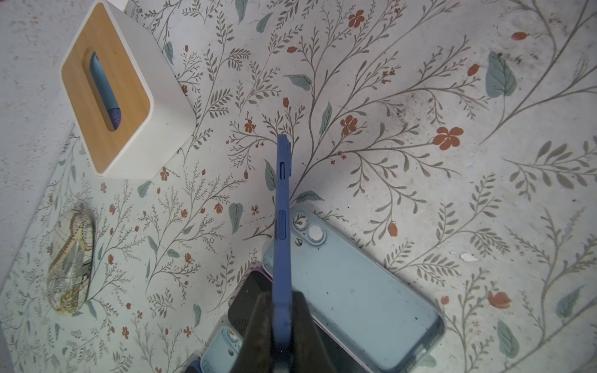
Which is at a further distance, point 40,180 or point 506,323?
point 40,180

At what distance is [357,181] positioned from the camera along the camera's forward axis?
18.9 cm

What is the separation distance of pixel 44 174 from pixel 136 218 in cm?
30.9

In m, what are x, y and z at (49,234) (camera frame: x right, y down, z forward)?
(-0.453, 0.092, 0.410)

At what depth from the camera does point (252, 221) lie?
0.23 m

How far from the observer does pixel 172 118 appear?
0.763 feet

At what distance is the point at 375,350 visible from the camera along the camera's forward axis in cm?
18.1

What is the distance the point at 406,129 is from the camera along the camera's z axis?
17.4 centimetres

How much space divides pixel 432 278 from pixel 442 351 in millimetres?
52

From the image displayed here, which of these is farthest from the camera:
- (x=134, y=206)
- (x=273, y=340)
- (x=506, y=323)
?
(x=134, y=206)

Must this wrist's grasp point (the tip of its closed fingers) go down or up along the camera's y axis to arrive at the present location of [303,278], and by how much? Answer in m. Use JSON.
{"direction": "down", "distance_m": 0.036}

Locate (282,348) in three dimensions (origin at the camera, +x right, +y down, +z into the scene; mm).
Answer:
(1, 50, 68)

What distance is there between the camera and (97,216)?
13.65 inches

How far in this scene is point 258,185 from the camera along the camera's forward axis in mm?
229

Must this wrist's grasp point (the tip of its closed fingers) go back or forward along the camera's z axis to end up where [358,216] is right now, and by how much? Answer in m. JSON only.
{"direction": "forward", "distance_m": 0.094}

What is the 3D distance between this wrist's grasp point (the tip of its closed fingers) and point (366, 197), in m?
0.13

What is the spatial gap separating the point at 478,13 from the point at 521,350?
0.23 metres

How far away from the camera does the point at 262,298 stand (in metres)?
0.09

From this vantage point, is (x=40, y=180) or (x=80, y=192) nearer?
(x=80, y=192)

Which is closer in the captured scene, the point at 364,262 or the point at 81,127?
the point at 364,262

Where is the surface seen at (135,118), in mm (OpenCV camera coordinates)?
(-152, -65, 220)

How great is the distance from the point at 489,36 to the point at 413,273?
177 mm

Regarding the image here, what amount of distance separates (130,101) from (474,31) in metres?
0.32

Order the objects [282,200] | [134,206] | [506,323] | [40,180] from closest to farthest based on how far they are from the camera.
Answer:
[282,200]
[506,323]
[134,206]
[40,180]

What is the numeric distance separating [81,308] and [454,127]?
57.4cm

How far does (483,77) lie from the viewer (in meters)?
0.15

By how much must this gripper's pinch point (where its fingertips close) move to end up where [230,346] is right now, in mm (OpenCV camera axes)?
(-55, 120, 143)
